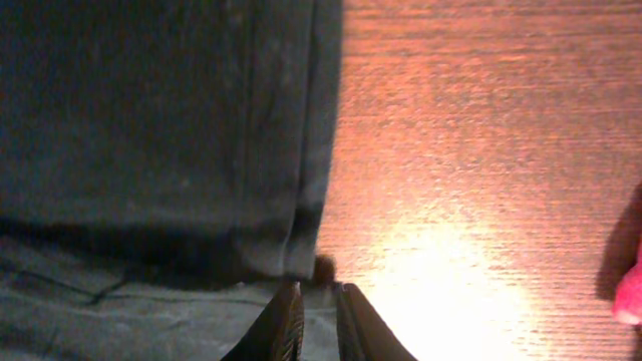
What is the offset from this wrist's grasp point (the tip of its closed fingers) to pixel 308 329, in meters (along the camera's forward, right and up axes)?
(0.041, -0.004, -0.028)

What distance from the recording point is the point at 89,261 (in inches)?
5.28

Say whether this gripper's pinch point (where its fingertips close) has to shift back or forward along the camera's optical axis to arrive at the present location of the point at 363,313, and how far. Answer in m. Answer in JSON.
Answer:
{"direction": "back", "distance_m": 0.024}

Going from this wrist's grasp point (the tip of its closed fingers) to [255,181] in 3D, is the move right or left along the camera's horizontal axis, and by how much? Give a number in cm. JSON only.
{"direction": "left", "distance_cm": 2.4}

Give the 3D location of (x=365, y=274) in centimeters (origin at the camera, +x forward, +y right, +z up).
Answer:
(13.4, 2.0, -3.9)

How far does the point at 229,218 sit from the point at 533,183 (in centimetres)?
11.9

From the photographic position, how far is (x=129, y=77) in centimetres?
12.0

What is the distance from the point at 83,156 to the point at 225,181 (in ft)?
0.183

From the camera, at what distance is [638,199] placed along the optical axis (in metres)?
0.126

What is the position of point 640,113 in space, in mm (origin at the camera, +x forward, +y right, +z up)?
(119, 119, 24)

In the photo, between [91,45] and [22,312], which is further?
[22,312]

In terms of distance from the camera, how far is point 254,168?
0.126 meters

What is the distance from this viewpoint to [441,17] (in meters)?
0.114

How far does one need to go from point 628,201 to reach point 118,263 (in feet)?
0.676

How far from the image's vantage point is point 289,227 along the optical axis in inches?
5.10

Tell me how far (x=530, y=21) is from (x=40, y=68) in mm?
178

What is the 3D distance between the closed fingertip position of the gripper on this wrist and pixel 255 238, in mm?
45

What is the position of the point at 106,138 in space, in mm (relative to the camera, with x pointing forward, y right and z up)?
(124, -81, 16)

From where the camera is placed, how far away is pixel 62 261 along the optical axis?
13.4cm

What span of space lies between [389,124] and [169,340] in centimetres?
12.9

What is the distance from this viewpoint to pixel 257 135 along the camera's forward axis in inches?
4.86

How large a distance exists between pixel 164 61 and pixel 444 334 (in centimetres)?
15.8

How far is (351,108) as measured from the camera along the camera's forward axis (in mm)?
121
